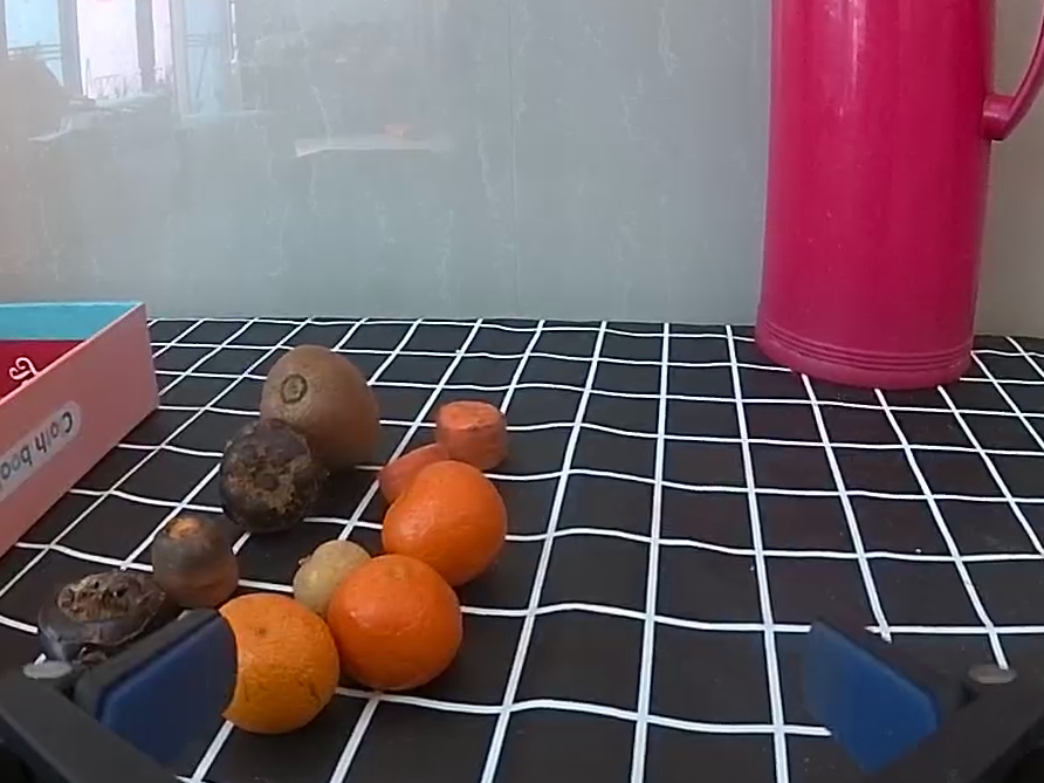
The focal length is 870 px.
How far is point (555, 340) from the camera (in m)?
0.546
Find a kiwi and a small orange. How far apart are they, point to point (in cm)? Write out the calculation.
Kiwi: at (318, 392), depth ~ 35.2 cm
Small orange: at (397, 619), depth ~ 24.5 cm
Difference in the image plane ~ 8.3 cm
Depth difference = 35.2 - 24.5 = 10.7 cm
Distance = sqrt(difference in the image plane**2 + depth difference**2) = sqrt(8.3**2 + 10.7**2) = 13.5 cm
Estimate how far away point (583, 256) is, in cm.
59.6
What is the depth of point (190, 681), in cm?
10.9
